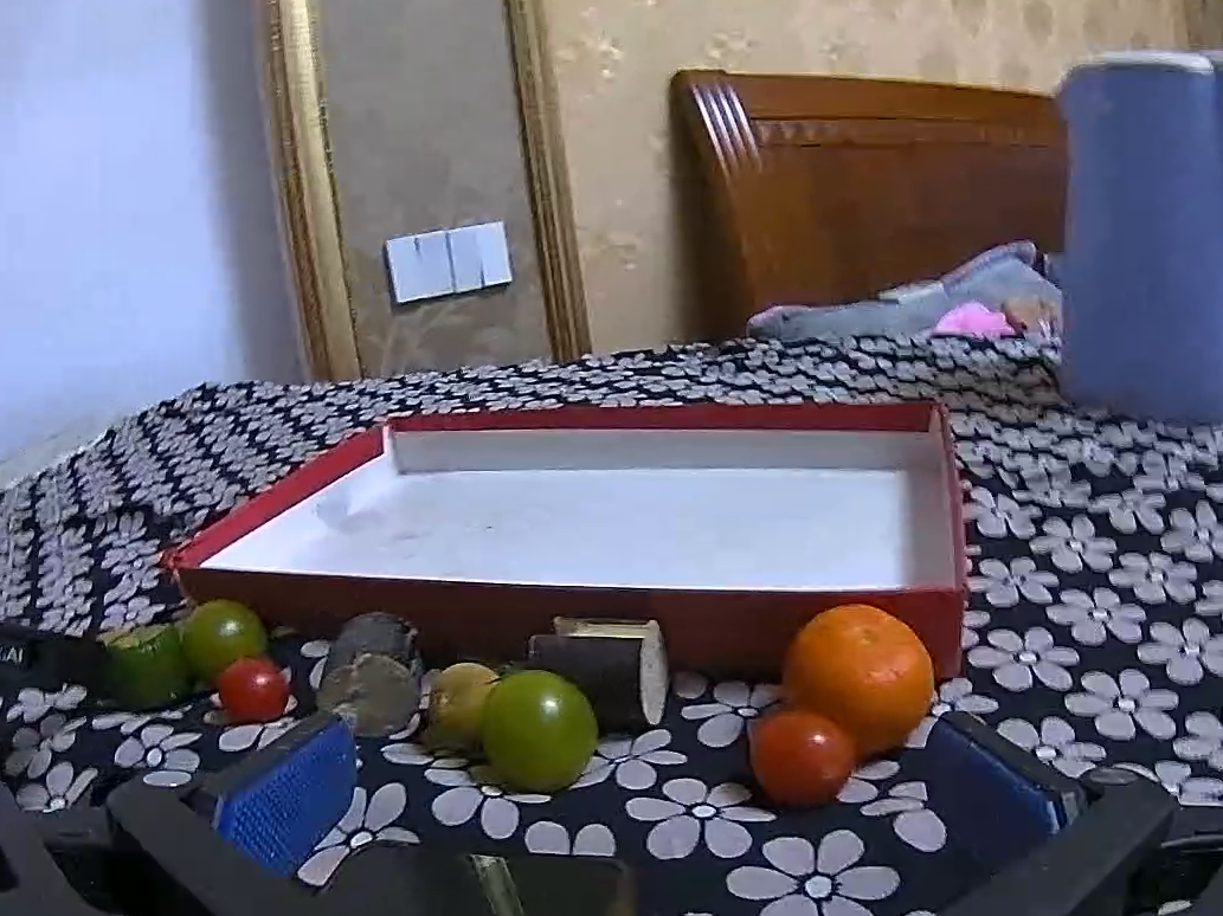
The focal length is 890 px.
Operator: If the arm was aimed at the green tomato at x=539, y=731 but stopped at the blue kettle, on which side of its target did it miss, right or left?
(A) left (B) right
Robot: (B) right
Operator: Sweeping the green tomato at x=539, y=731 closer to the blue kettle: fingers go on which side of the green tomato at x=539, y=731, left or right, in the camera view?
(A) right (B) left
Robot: (B) left
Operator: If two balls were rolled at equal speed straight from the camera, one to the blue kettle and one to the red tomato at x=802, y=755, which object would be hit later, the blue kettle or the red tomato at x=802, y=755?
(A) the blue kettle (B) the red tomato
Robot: (A) the blue kettle
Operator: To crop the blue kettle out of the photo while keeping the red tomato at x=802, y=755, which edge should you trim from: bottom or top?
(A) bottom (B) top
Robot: (B) top
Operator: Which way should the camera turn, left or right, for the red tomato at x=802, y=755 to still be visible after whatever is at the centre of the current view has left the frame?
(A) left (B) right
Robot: (B) right
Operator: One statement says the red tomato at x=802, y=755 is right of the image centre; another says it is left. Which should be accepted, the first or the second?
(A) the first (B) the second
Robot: (A) the first
